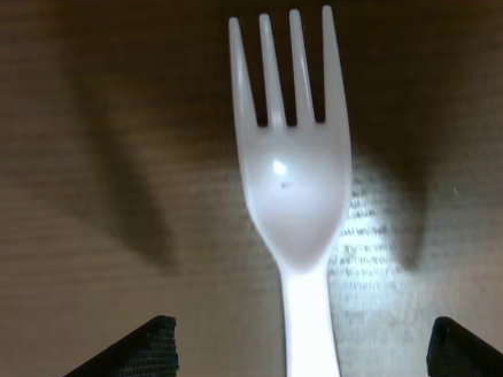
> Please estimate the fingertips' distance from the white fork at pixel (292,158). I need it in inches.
1.8 inches in a straight line.
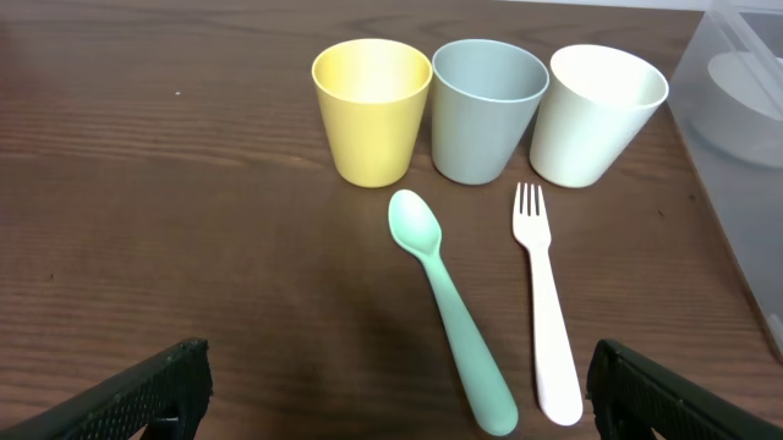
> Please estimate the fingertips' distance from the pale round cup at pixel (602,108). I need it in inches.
8.6 inches in a straight line.
